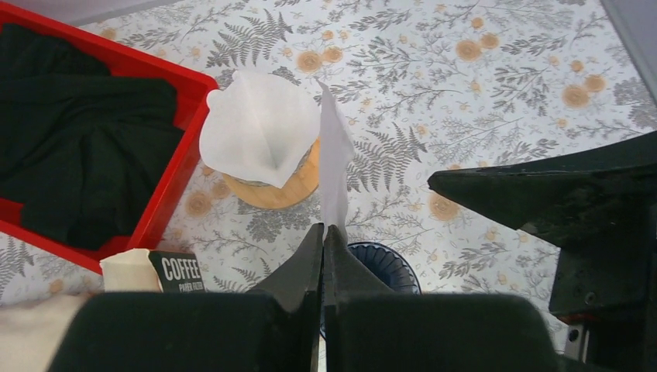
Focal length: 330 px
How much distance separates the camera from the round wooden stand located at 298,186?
13.9 inches
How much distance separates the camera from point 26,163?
18.7 inches
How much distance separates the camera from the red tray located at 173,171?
16.9 inches
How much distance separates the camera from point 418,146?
20.1 inches
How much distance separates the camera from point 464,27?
21.8 inches
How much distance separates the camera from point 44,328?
16.0 inches
